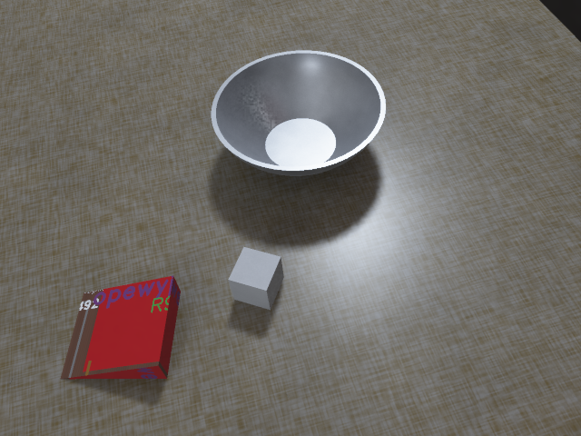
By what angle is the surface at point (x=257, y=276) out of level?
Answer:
About 0 degrees.
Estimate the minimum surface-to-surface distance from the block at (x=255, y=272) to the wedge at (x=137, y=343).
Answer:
About 1.6 inches.
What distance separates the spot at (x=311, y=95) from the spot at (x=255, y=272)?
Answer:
About 7.4 inches.
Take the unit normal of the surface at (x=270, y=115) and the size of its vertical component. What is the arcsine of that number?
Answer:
About 47 degrees.
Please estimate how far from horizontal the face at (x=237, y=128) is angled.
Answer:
About 49 degrees.
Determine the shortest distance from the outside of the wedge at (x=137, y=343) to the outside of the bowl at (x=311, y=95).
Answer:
About 3.8 inches.
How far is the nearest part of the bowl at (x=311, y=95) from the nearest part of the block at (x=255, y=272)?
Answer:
About 2.4 inches.
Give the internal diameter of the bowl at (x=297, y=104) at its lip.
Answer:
About 5.1 inches.
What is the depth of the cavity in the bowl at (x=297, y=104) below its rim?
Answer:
About 1.7 inches.
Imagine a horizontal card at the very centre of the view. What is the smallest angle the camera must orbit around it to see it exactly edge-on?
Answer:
About 53 degrees.
